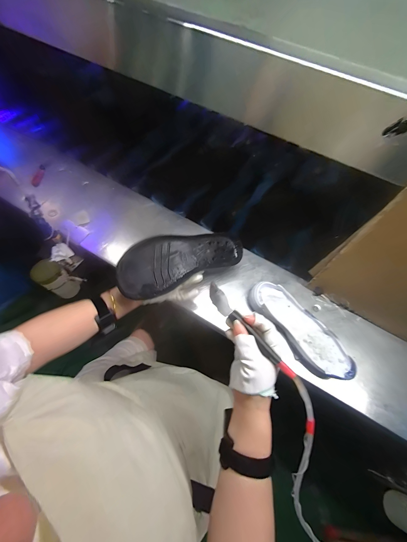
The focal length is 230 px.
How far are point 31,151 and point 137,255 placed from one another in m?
0.738

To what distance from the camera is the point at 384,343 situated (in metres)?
0.553

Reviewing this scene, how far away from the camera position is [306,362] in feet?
1.676

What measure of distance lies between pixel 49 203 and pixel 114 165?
26.7 centimetres

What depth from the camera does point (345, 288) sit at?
23.67 inches

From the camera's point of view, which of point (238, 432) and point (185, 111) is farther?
point (185, 111)

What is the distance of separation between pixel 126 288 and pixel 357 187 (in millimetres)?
618

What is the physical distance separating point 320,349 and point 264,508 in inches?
13.48

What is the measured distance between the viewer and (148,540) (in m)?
0.179

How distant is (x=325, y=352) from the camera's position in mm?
526

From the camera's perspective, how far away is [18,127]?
36.71 inches

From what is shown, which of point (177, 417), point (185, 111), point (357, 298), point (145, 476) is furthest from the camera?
point (185, 111)

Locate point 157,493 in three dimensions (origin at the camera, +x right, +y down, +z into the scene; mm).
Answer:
(-43, 210, 214)

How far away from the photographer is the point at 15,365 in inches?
11.74

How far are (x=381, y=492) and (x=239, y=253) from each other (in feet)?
2.435

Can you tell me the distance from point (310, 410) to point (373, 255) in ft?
1.599

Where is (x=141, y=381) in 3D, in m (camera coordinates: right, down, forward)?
(-0.130, 0.234, 0.479)

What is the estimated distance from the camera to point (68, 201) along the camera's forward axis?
71.8 centimetres

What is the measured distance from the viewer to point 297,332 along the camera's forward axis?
1.779 ft

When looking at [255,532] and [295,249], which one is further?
[295,249]

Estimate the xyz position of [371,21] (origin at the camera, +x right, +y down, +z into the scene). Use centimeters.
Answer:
(45.2, -67.2, 61.1)

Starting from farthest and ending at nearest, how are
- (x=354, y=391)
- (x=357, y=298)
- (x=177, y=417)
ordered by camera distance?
(x=357, y=298) > (x=354, y=391) > (x=177, y=417)

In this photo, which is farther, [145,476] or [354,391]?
[354,391]
